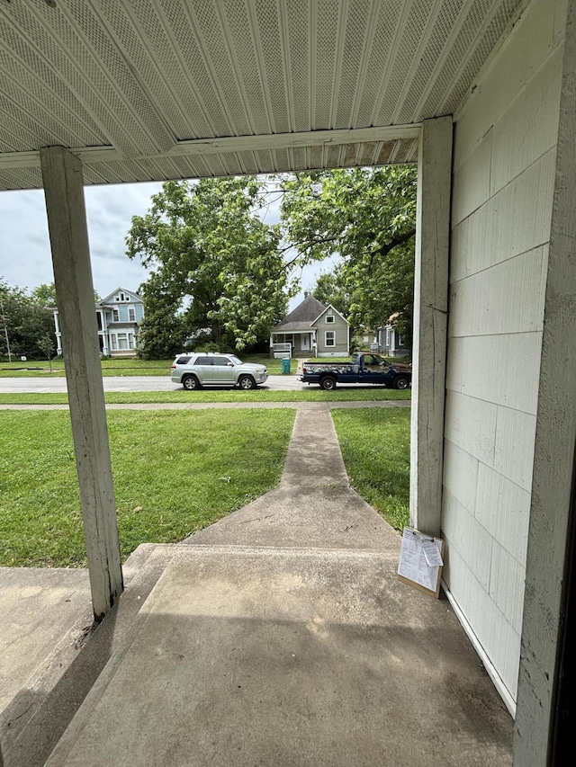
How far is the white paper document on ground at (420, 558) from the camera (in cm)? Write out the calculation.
Edge pixels: (406, 527), (437, 597)
Actual size ≈ 45.4 cm
Apparent size = √((437 - 406)² + (597 - 527)²) = 77 px
Focal length ≈ 350 px
Depth = focal length × actual size / apparent size = 350 × 45.4 / 77 = 206.4 cm
